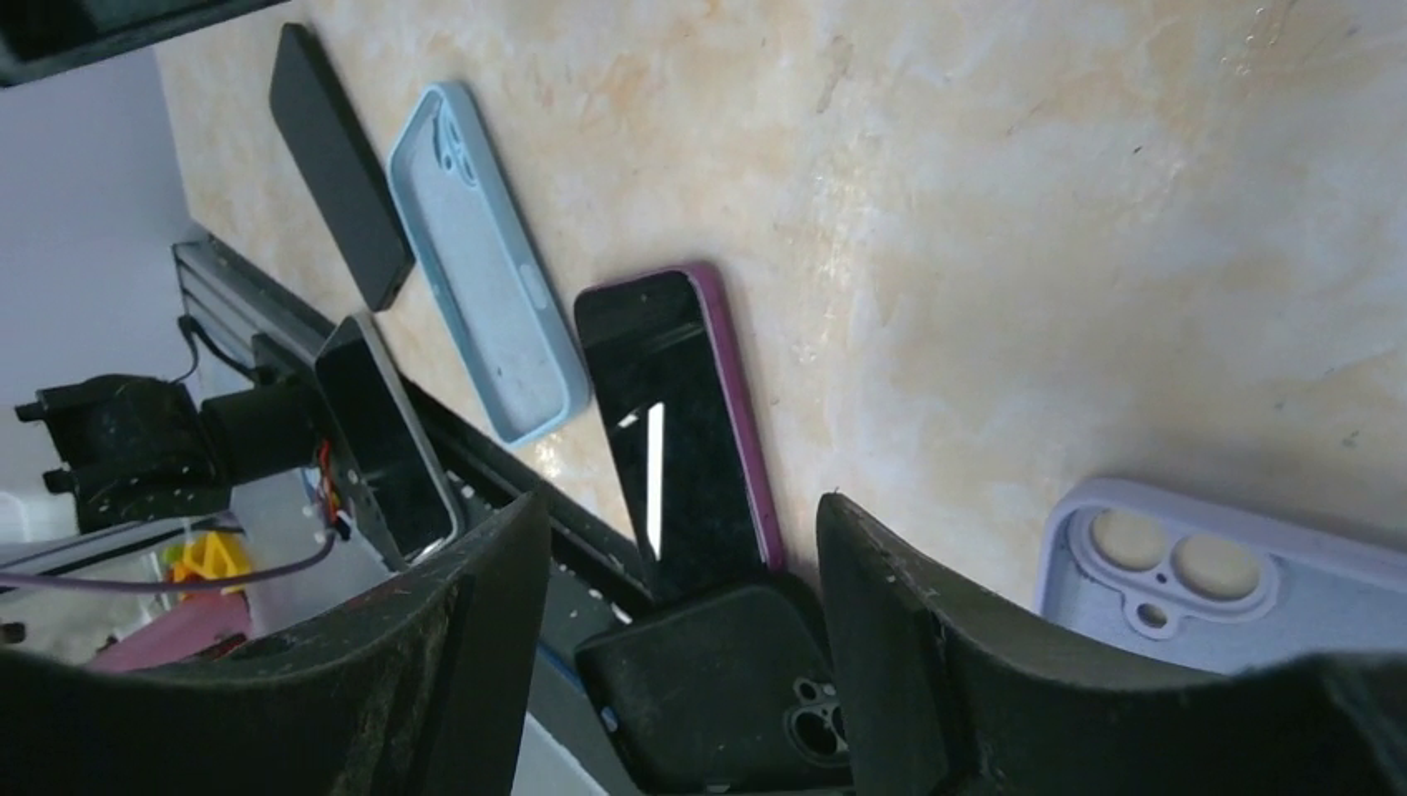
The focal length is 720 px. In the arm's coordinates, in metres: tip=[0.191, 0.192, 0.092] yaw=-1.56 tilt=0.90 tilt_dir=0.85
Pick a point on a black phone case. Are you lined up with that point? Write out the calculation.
Black phone case: at (740, 733)
Spot straight below the gripper: (880, 410)
Offset right in the image ~ -0.043 m
Offset up in the image ~ -0.140 m
Image right, in the arm's axes = (cos(yaw), sin(yaw)) = (cos(-1.56), sin(-1.56)) = (0.011, -1.000)
Image up, in the arm's axes = (-sin(yaw), cos(yaw)) = (1.000, 0.011)
Move = offset right * image right + offset up * image up = -0.043 * (0.011, -1.000) + (-0.140) * (1.000, 0.011) = (-0.140, 0.041) m
Target = tip + move = (0.191, 0.192) + (-0.140, 0.041) = (0.051, 0.233) m
Length of the move = sqrt((-0.140)**2 + 0.041**2) = 0.146 m
Lined up (within 0.02 m)? 0.146 >= 0.02, so no
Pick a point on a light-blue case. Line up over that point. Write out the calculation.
Light-blue case: at (472, 247)
Spot straight below the gripper: (880, 410)
Offset right in the image ~ -0.205 m
Offset up in the image ~ 0.030 m
Image right, in the arm's axes = (cos(yaw), sin(yaw)) = (cos(-1.56), sin(-1.56)) = (0.011, -1.000)
Image up, in the arm's axes = (-sin(yaw), cos(yaw)) = (1.000, 0.011)
Move = offset right * image right + offset up * image up = -0.205 * (0.011, -1.000) + 0.030 * (1.000, 0.011) = (0.028, 0.205) m
Target = tip + move = (0.191, 0.192) + (0.028, 0.205) = (0.219, 0.397) m
Length of the move = sqrt(0.028**2 + 0.205**2) = 0.207 m
Already lined up (within 0.02 m)? 0.207 >= 0.02, so no
